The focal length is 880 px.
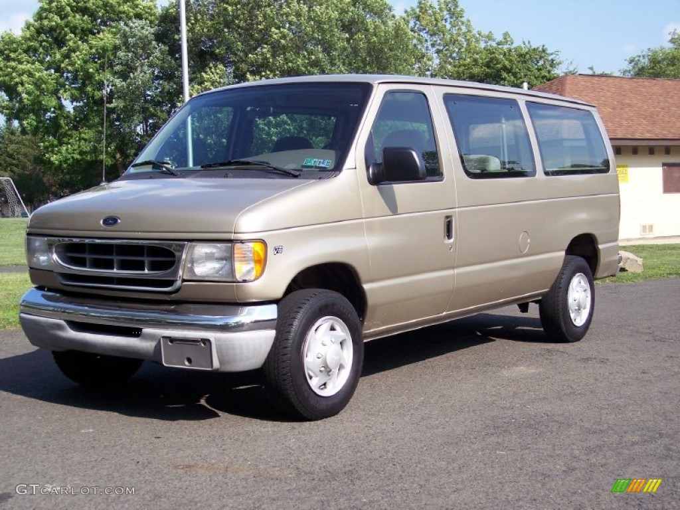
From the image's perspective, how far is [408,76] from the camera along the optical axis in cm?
650

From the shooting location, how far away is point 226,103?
659 cm

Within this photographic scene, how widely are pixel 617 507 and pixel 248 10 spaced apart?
38.8 metres

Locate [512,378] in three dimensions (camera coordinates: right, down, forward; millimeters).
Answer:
(1303, 928, 6652)

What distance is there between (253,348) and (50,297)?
155 centimetres

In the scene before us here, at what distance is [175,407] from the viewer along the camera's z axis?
572cm

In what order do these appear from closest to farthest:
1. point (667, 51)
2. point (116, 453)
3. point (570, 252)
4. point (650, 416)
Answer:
point (116, 453) → point (650, 416) → point (570, 252) → point (667, 51)

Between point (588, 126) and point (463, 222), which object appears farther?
point (588, 126)

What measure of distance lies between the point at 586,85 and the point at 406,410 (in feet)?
74.3

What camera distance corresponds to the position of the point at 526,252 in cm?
732

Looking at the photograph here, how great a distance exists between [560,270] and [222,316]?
3.96 metres

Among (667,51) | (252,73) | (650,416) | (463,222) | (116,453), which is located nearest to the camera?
(116,453)

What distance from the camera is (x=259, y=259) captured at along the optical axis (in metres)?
4.94

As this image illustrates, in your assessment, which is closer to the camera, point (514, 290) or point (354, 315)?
point (354, 315)

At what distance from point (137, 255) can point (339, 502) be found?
2.02m

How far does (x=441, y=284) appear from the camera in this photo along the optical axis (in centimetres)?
638

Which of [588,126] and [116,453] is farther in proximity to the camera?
[588,126]

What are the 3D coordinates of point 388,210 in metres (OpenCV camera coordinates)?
(0.32, -0.29, 5.89)

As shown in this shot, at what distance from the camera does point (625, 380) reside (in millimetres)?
6547

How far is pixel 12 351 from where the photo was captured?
306 inches

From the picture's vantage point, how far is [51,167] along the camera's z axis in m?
51.3

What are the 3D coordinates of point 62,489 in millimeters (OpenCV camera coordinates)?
(-1301, 1096, 4137)

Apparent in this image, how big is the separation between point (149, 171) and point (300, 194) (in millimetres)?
1518
